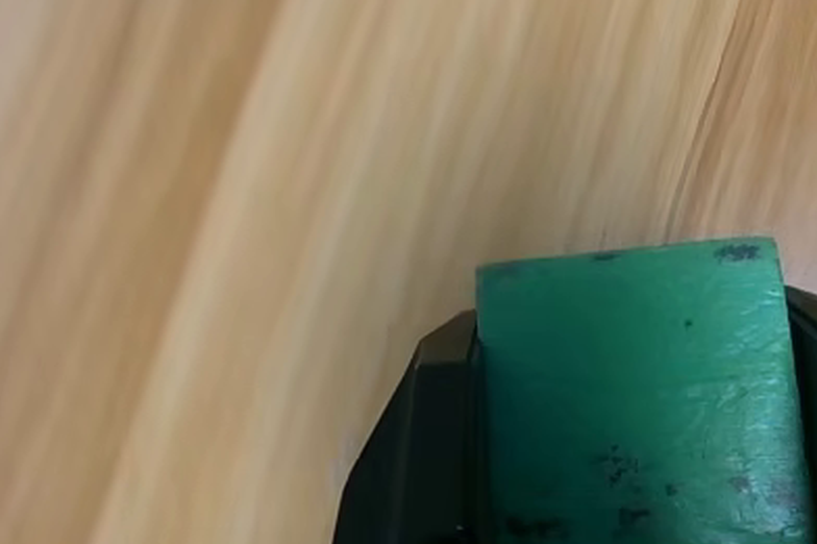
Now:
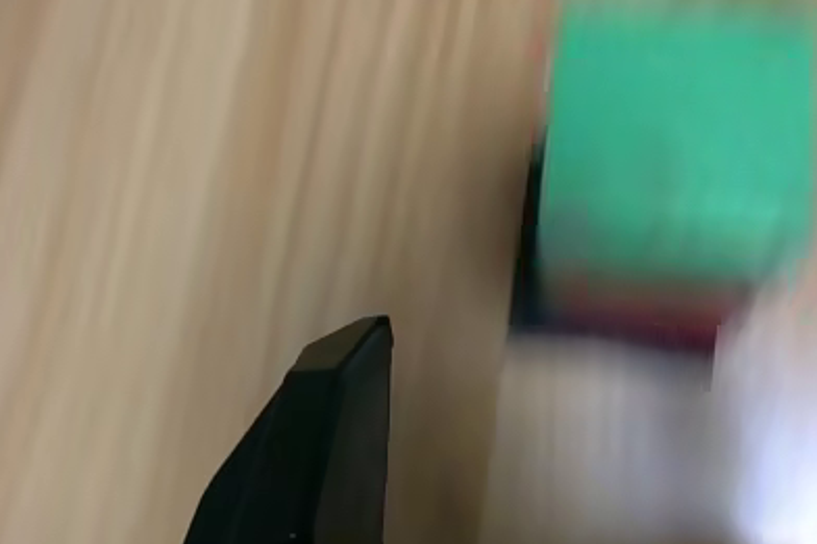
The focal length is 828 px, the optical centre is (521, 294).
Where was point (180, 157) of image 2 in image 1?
out of view
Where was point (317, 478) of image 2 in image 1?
on the gripper
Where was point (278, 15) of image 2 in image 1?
out of view
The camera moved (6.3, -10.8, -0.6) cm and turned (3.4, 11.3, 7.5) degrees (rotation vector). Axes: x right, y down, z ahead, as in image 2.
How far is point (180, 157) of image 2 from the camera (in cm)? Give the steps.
In image 1: out of view, so can't triangulate
Estimated depth ≈ 21.1 cm
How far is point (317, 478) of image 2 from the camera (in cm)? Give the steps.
In image 1: it moves with the camera, so can't triangulate
Estimated depth ≈ 8.3 cm
